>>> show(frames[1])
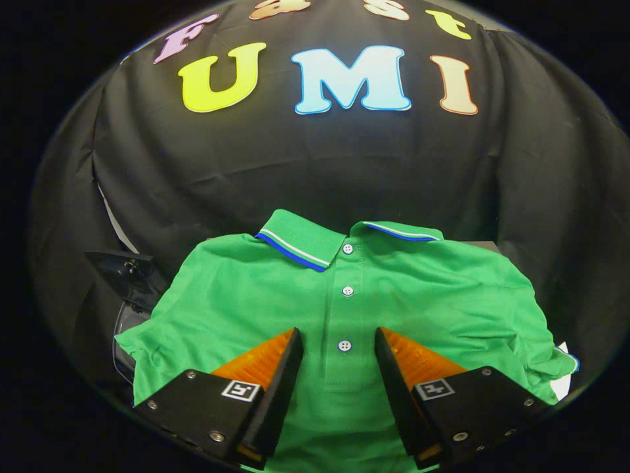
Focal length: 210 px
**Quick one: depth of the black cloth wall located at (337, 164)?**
~65.3 centimeters.

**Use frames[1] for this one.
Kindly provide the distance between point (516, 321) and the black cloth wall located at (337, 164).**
~65.6 centimeters.

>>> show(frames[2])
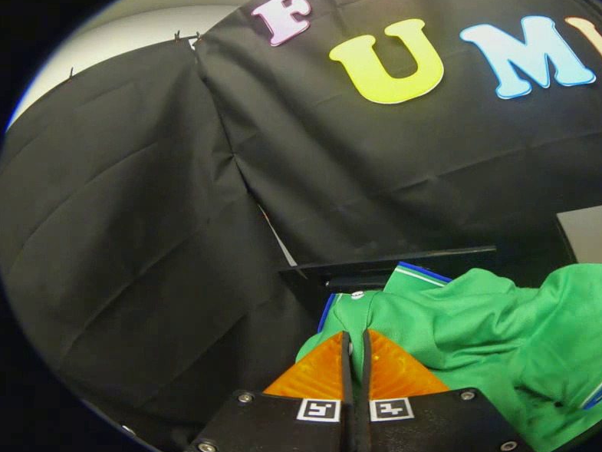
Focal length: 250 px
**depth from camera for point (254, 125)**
~79.8 centimeters.

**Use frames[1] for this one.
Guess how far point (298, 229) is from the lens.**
~21.6 centimeters.

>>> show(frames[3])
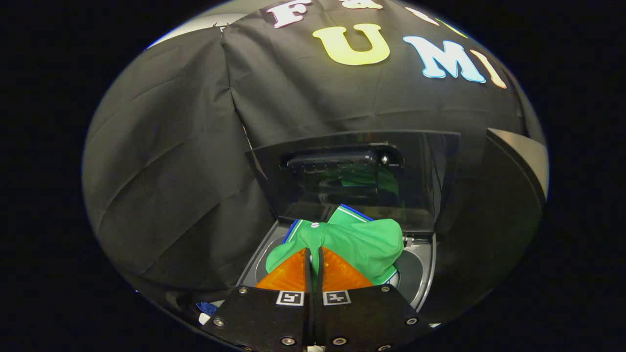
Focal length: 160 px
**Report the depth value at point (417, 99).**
~48.4 centimeters.

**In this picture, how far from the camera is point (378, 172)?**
~23.7 centimeters.

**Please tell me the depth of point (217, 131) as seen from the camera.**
~56.5 centimeters.

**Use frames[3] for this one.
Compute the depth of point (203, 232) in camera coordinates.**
~52.7 centimeters.

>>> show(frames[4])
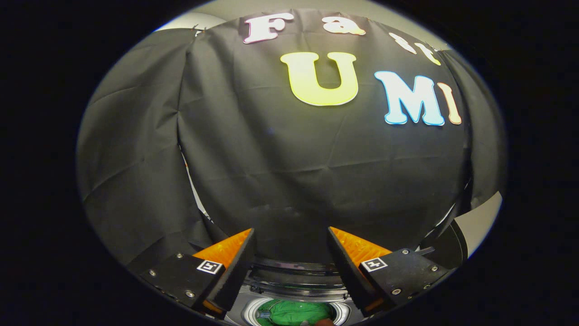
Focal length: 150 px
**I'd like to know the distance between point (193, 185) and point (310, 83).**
~70.4 centimeters.

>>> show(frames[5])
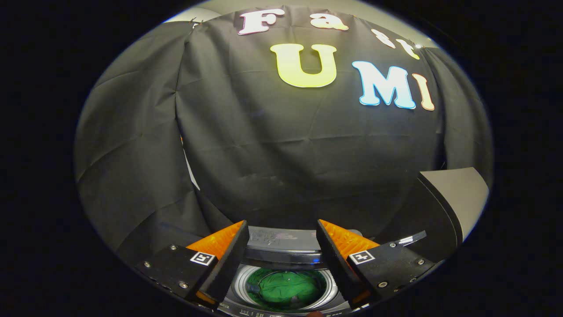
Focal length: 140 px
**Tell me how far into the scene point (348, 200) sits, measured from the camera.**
~76.8 centimeters.

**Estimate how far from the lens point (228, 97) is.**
~53.9 centimeters.

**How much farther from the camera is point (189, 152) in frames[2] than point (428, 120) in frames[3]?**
26.2 centimeters.

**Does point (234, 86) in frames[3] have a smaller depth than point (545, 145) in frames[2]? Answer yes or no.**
No.

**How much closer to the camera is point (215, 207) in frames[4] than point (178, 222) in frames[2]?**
13.2 centimeters.

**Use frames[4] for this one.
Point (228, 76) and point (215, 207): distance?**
~66.7 centimeters.

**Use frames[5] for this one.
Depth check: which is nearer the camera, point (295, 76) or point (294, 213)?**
Point (295, 76).

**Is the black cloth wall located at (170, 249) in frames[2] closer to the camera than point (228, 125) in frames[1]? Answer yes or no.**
No.

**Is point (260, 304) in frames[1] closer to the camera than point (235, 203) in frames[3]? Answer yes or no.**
Yes.

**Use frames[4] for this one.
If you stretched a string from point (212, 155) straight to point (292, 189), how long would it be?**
~37.0 centimeters.

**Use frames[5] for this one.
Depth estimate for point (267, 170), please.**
~68.9 centimeters.

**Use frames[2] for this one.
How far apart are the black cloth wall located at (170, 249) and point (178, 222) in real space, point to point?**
~9.4 centimeters.

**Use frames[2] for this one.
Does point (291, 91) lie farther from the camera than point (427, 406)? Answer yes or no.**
Yes.

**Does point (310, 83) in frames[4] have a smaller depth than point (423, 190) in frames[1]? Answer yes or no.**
Yes.

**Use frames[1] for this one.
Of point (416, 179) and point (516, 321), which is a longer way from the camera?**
Point (416, 179).

